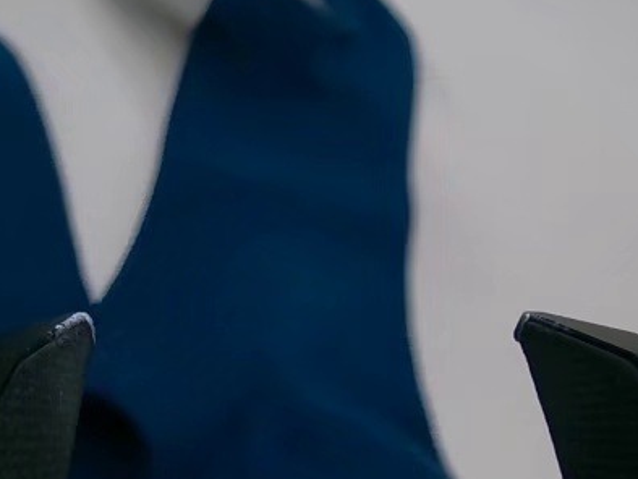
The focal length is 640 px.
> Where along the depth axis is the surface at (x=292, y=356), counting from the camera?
15.1 cm
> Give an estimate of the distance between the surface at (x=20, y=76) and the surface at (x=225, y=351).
9.8 cm
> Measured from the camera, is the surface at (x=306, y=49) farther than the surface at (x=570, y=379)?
yes
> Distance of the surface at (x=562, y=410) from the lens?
9.2 cm
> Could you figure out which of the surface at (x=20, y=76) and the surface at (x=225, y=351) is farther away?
the surface at (x=20, y=76)
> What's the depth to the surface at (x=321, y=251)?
17.7 cm
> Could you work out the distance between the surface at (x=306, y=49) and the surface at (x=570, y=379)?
15.8 cm
